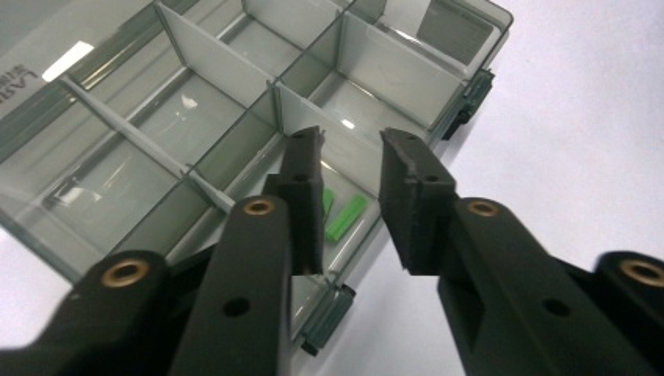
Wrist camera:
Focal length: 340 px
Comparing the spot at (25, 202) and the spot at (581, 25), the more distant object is the spot at (581, 25).
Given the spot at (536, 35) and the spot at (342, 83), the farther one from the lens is the spot at (536, 35).
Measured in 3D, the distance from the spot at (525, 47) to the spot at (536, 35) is 1.5cm.
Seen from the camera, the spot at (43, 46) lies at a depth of 17.0cm.
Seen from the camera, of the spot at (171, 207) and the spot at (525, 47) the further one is the spot at (525, 47).
